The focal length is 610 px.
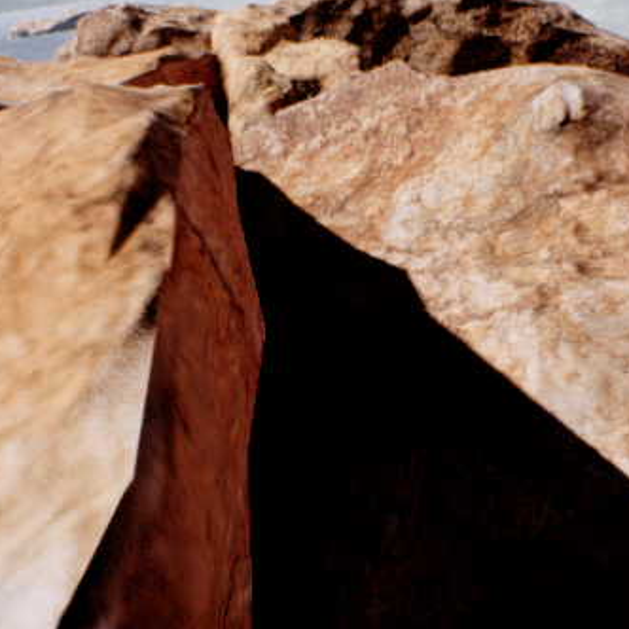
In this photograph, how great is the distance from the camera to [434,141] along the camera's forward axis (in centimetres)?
2257

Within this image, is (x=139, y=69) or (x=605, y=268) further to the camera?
(x=139, y=69)

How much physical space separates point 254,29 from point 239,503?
40.3 m

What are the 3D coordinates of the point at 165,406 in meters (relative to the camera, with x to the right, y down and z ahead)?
(-0.96, 0.59, 4.03)

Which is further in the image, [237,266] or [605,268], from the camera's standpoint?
[605,268]

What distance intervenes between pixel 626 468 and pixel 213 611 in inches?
403

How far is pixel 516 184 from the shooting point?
19022 millimetres

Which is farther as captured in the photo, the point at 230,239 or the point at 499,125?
the point at 499,125

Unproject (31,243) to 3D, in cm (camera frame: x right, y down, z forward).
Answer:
(-246, -63, 542)

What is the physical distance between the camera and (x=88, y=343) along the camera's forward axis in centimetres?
439

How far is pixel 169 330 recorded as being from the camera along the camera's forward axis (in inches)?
180

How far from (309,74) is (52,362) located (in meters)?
35.3

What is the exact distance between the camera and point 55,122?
7.32 m

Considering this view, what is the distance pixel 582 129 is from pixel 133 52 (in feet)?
140

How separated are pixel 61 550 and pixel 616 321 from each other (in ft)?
45.4

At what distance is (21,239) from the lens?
5.47 metres

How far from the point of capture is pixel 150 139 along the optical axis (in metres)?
6.43

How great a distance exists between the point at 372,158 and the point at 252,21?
79.1ft

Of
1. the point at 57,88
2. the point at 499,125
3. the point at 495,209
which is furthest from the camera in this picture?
the point at 57,88

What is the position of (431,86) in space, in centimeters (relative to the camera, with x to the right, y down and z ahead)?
(475, -931, 2410)

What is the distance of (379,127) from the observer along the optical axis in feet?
78.6

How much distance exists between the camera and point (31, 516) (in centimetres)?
337

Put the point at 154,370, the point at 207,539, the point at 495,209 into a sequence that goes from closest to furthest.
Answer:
the point at 207,539, the point at 154,370, the point at 495,209
